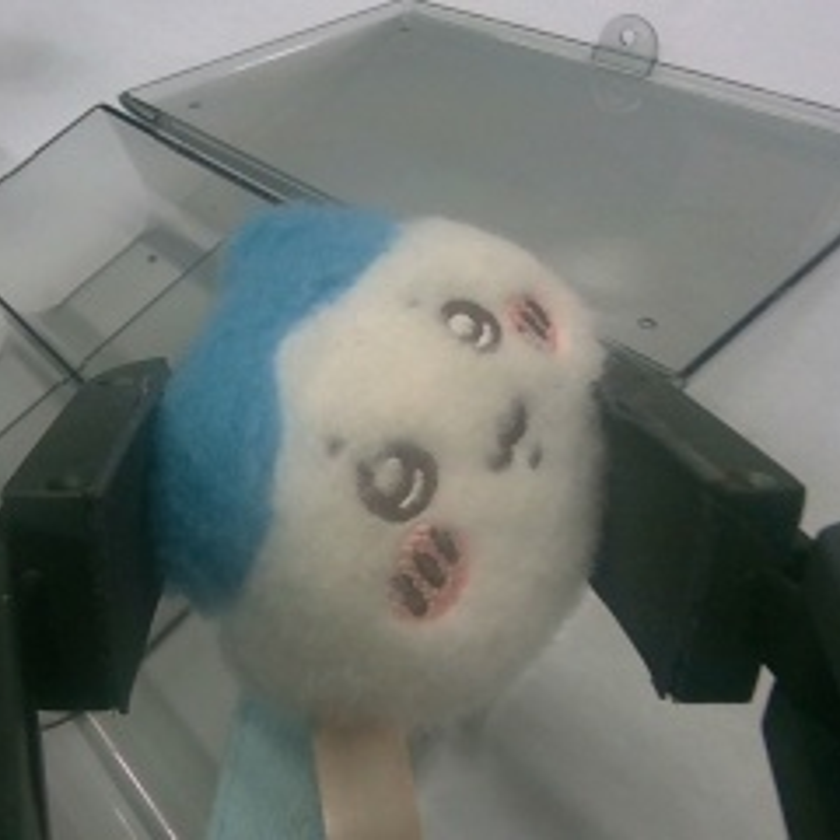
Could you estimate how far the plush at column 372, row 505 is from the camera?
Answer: Estimated at 75 mm.
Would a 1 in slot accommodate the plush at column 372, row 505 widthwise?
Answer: No.
